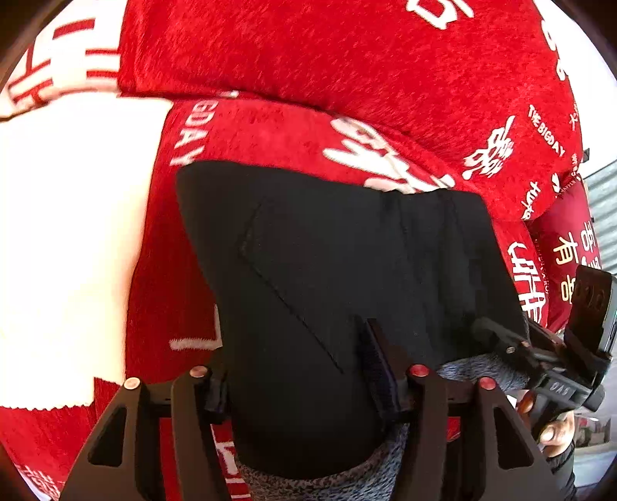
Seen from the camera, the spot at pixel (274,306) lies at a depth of 116 mm.
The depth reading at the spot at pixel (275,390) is 92 mm.
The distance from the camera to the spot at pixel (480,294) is 171 mm.
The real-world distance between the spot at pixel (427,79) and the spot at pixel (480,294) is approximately 336 mm.
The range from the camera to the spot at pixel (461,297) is 176 mm.
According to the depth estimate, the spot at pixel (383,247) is 182 mm from the camera.
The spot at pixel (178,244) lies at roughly 161 mm from the camera.
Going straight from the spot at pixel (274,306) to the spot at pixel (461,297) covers 160 mm.
